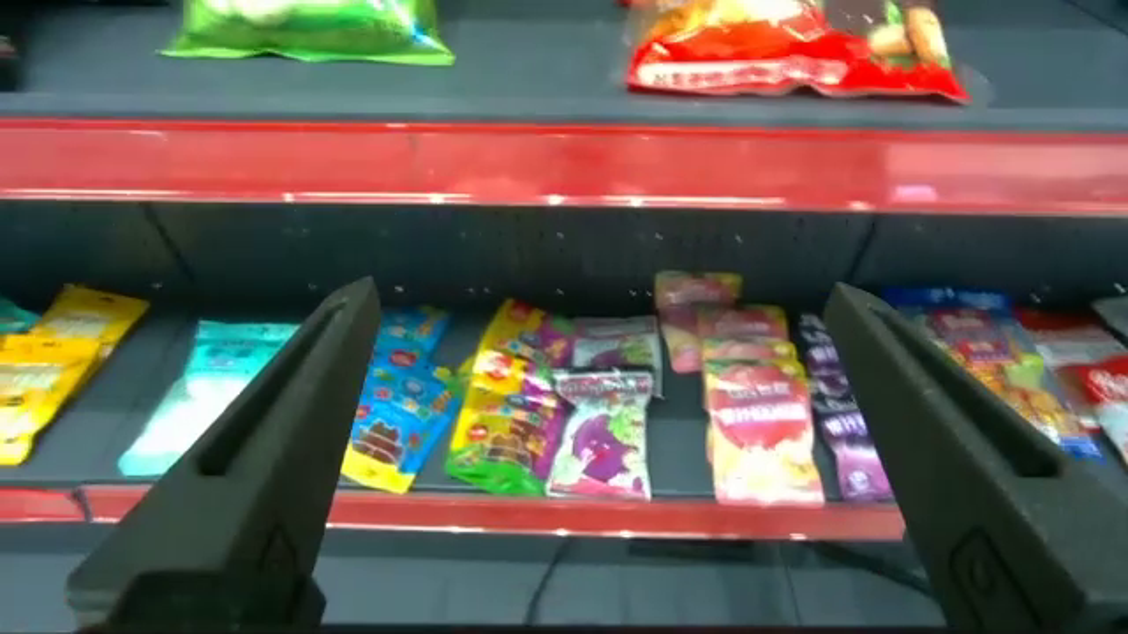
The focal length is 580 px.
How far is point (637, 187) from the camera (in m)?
0.296
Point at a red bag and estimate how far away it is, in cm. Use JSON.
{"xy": [795, 43], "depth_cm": 29.7}
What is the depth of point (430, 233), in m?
0.706
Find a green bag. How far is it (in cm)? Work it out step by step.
Position in the image: (302, 27)
Edges: (177, 33), (437, 33)
Size in pixels = 437 - 177 = 260 px
Real size ≈ 14.9 cm
Depth = focal length · real size / size in pixels = 580 · 14.9 / 260 = 33.2 cm
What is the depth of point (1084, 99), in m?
0.310
